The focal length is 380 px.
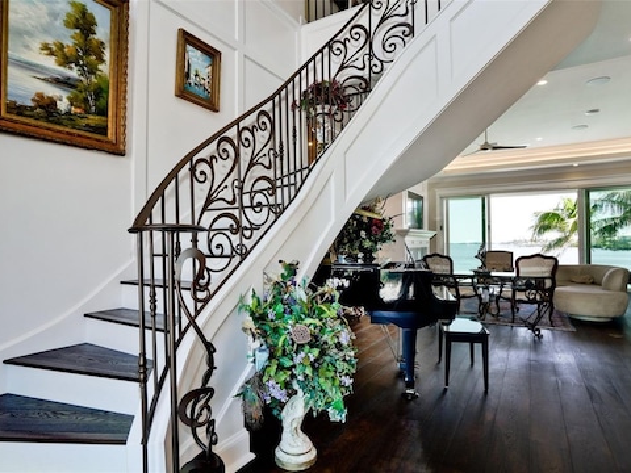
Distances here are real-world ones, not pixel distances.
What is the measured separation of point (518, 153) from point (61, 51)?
918 centimetres

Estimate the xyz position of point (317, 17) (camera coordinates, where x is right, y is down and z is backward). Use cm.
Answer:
(3, -294, -510)

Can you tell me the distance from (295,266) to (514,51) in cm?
219

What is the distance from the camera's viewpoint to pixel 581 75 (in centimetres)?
476

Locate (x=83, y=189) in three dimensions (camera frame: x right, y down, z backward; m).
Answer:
(-1.52, -0.31, -2.49)

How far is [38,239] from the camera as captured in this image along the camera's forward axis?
2264 mm

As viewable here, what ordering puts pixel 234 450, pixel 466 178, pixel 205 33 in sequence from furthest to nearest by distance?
pixel 466 178, pixel 205 33, pixel 234 450

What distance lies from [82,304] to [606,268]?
7095 mm

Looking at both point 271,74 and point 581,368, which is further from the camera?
point 271,74

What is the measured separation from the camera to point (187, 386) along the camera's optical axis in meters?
1.75

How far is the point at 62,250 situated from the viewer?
2369 mm

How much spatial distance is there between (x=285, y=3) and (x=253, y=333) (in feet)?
13.4

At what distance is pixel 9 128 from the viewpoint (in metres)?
2.14

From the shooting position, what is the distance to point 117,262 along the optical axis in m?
2.68

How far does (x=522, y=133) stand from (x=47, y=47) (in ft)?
24.8

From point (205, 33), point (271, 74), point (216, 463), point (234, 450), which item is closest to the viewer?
point (216, 463)

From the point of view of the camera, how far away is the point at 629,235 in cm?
836

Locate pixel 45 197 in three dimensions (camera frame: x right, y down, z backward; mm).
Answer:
(-1632, -235, -2307)

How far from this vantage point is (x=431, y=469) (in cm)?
197

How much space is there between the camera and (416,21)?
354 cm

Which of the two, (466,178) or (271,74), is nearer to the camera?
(271,74)

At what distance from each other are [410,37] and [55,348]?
3.50m

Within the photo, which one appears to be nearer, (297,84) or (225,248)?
(225,248)
